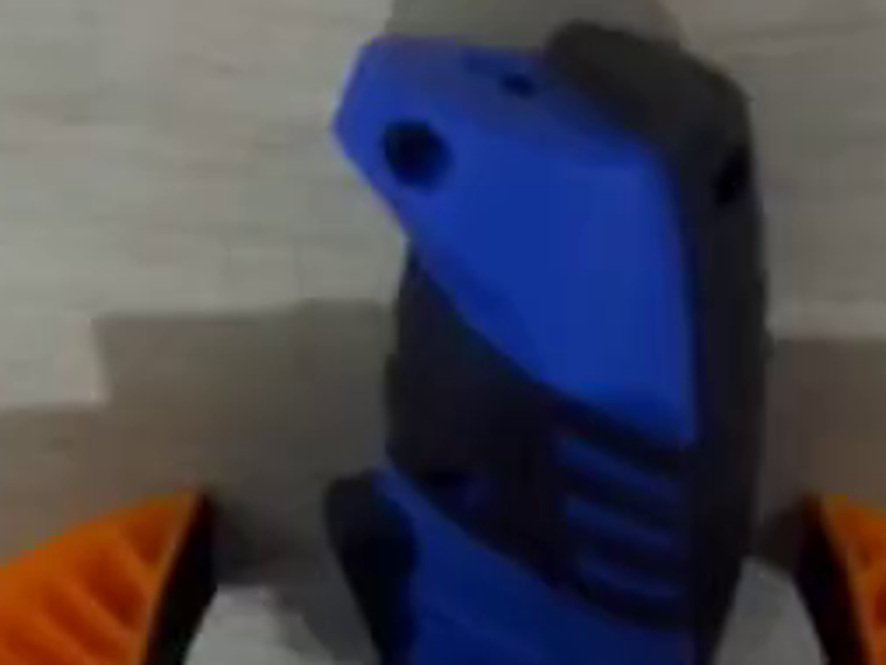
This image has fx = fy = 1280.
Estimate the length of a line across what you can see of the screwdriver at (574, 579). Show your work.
Actual size ≈ 5.9 cm
Endpoints: (342, 571), (737, 585)
Size in the image = √((737 - 342)² + (585 - 571)²) = 395 px
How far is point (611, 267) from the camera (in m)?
0.141
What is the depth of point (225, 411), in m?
0.194
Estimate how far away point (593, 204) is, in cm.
14.7
